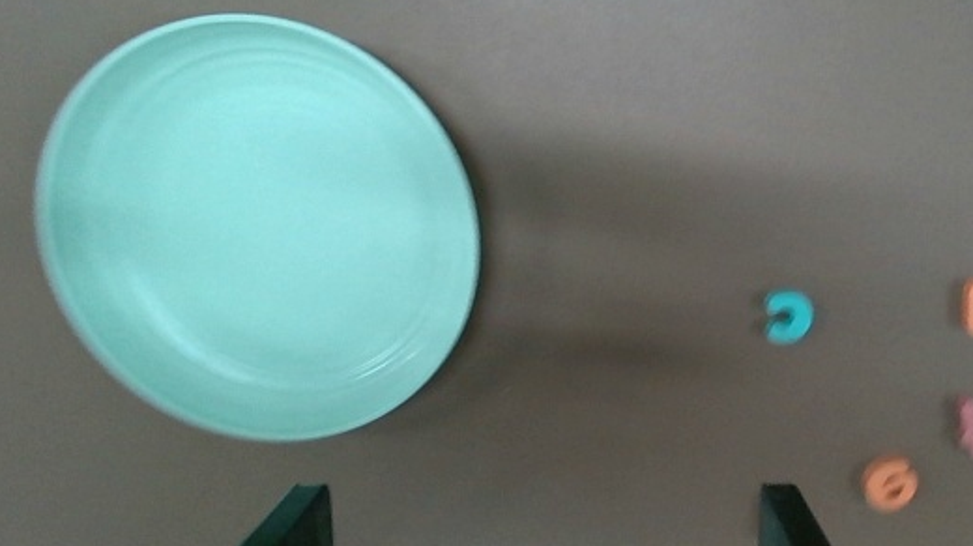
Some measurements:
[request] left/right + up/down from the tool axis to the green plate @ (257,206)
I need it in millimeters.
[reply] About 149 mm left and 55 mm up.
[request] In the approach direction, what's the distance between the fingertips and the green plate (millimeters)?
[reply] Around 182 mm forward.
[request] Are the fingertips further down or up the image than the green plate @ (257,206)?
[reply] In the image, the fingertips appear further down.
